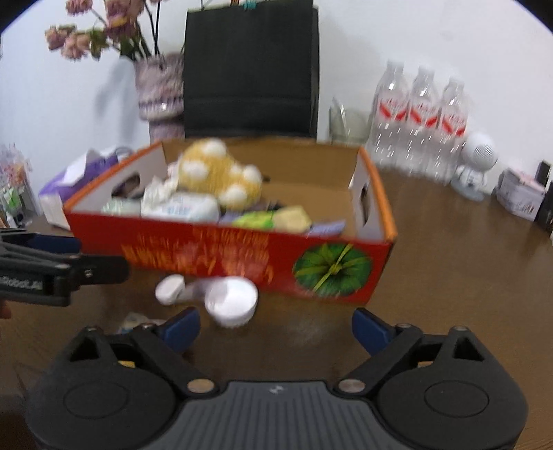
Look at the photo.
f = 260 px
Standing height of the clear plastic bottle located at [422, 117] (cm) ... 20.7
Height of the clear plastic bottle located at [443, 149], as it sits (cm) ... 20.2
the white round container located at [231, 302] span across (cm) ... 4.0
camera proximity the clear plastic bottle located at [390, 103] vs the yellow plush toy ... yellow plush toy
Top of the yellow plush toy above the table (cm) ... 9.4
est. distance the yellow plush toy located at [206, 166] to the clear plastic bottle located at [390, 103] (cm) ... 35.3
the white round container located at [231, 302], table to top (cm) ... 1.9
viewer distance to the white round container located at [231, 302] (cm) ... 19.2
